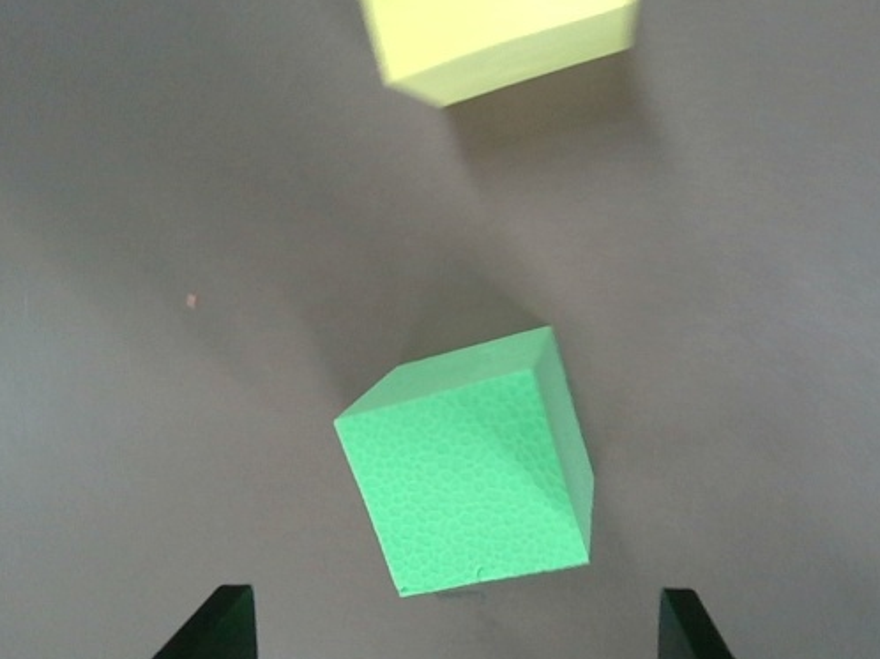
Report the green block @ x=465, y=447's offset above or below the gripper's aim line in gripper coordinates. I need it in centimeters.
4 cm up
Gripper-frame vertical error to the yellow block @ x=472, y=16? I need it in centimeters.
15 cm up
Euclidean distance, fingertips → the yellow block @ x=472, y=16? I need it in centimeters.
15 cm
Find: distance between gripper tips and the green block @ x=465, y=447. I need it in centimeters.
5 cm
